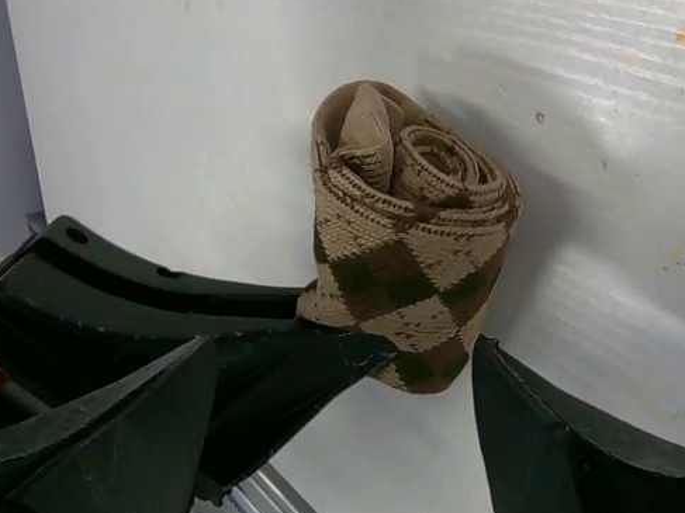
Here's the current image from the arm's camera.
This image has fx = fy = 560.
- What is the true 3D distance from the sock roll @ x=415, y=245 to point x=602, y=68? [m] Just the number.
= 0.073
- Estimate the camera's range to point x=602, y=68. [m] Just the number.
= 0.155
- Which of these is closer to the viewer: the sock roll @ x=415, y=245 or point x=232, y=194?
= sock roll @ x=415, y=245
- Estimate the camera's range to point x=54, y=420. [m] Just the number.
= 0.090
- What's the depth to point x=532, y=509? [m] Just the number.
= 0.091
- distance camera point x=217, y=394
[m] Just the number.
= 0.185
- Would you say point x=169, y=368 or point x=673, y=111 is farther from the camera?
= point x=673, y=111
